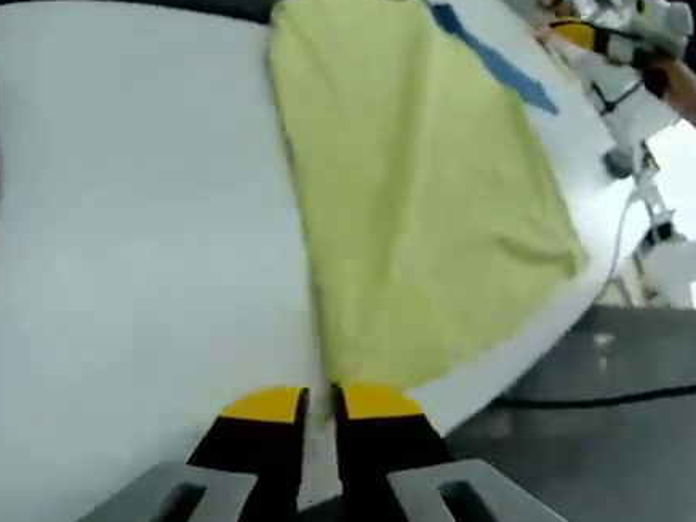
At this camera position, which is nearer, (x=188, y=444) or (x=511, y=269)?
(x=188, y=444)

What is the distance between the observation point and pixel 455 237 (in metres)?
0.218

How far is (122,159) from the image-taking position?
0.397 ft

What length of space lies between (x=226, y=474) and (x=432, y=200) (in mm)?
195

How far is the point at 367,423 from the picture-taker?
0.089 meters

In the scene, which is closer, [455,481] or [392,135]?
[455,481]

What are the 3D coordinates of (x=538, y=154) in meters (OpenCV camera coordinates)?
(0.242, -0.128, 0.366)

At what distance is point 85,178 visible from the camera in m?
0.110

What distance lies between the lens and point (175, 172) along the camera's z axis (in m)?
0.134

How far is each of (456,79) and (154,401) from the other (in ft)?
1.219

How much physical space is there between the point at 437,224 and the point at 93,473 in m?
0.222

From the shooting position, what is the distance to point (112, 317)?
104 mm

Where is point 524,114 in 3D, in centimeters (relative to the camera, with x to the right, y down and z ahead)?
(23.2, -18.3, 37.0)

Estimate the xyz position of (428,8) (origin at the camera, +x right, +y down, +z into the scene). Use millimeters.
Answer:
(120, -345, 370)

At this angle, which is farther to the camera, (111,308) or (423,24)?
(423,24)

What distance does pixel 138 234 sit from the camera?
11.8 cm

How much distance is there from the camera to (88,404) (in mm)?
89

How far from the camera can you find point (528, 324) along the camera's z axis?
241 millimetres

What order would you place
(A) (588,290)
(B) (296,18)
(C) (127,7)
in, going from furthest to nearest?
(A) (588,290) → (B) (296,18) → (C) (127,7)

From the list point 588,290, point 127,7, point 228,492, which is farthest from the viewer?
point 588,290

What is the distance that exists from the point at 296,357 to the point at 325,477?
0.057 m

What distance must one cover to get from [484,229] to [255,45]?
206 millimetres

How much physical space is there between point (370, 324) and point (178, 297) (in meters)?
0.088
